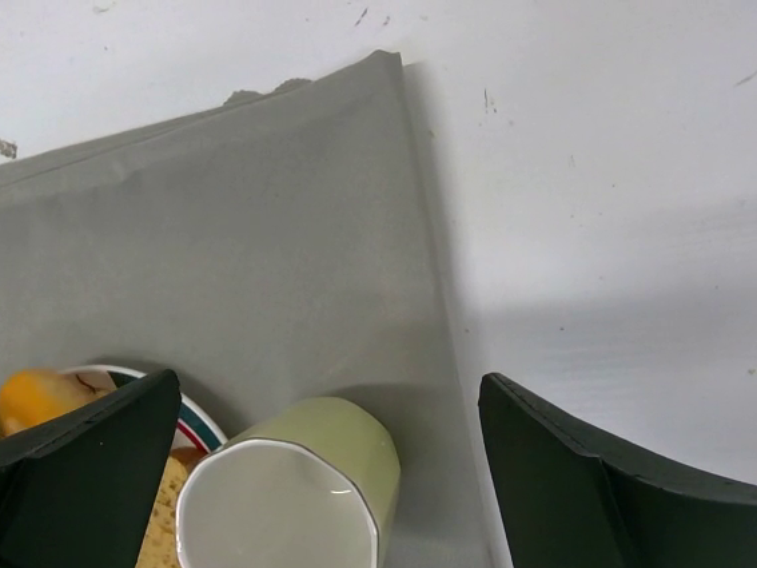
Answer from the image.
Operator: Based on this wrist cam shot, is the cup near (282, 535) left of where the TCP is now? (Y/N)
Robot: Y
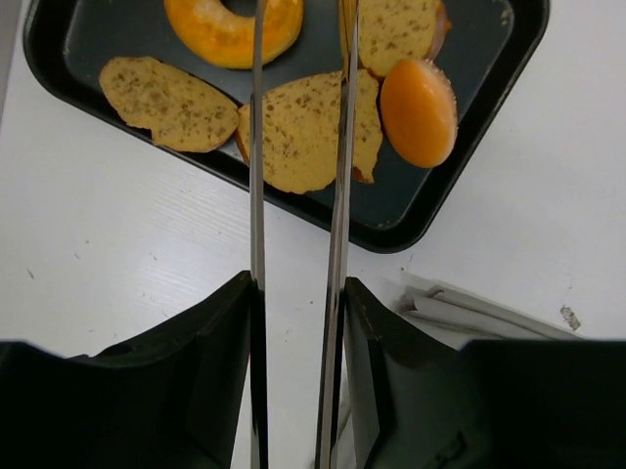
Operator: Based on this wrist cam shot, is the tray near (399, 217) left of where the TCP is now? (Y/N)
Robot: N
